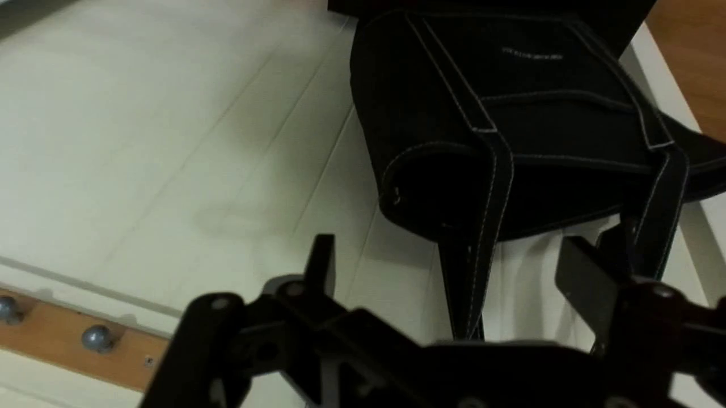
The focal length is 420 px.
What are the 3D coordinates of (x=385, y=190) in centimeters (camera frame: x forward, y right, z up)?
(35.4, 1.6, 1.3)

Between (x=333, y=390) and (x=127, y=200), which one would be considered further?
(x=127, y=200)

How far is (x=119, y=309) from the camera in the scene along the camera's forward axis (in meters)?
0.39

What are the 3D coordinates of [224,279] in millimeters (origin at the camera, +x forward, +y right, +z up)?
(437, -149, -78)

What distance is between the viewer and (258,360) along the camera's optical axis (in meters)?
0.11

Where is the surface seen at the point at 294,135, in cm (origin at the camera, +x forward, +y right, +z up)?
(58.5, -10.2, 9.9)

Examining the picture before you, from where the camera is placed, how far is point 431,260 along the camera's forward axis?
19.35 inches

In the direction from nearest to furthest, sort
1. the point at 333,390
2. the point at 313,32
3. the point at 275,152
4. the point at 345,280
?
the point at 333,390
the point at 345,280
the point at 275,152
the point at 313,32

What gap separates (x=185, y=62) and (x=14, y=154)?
0.27m

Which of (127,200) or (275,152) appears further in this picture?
(275,152)

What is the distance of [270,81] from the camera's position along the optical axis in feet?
2.16

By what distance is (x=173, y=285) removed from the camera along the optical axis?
0.42 meters

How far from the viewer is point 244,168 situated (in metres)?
0.53

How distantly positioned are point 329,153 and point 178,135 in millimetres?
199

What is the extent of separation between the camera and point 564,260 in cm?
15.7

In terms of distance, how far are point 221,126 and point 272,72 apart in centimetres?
15.5

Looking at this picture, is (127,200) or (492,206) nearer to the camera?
(492,206)

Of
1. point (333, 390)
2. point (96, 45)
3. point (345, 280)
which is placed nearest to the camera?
point (333, 390)

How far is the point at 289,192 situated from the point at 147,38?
399 mm

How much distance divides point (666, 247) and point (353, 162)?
1.193 feet

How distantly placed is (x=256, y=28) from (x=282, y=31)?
0.152 feet

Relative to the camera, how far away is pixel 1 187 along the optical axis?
46.6 cm

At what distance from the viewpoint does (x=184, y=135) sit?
0.55m
